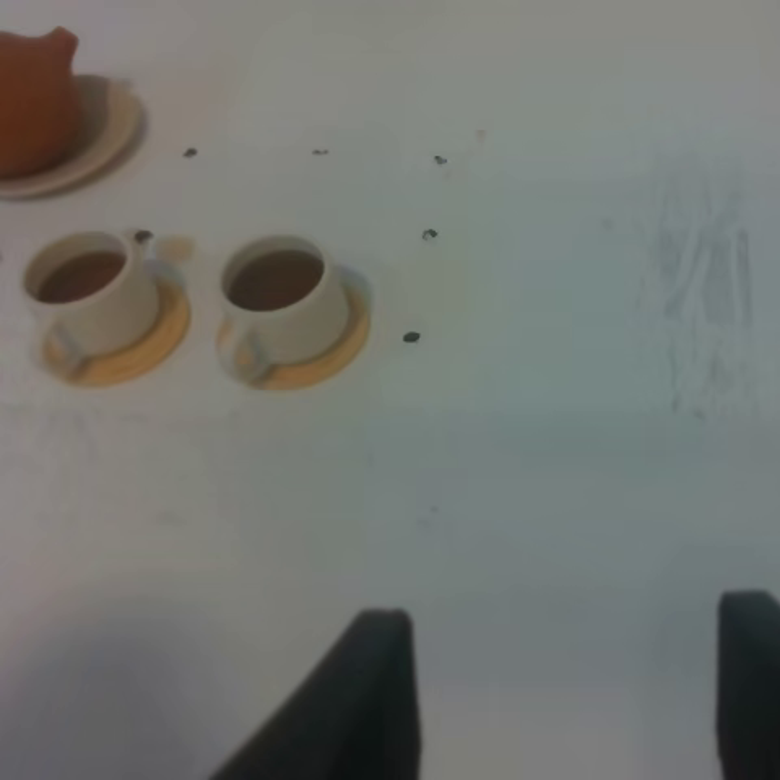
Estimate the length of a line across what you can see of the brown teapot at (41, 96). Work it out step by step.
True size: about 7.1 cm
Opposite edges: (41, 38), (41, 169)
Size in the image = 169 - 38 = 131 px
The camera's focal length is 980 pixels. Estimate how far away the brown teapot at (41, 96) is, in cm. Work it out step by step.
Distance from the camera = focal length * true size / size in the image = 980 * 7.1 / 131 = 53.1 cm
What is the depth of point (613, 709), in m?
0.354
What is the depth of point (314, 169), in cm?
56.5
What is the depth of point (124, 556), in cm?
41.4
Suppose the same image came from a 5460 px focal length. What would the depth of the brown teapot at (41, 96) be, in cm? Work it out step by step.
Distance from the camera = focal length * true size / size in the image = 5460 * 7.1 / 131 = 295.9 cm
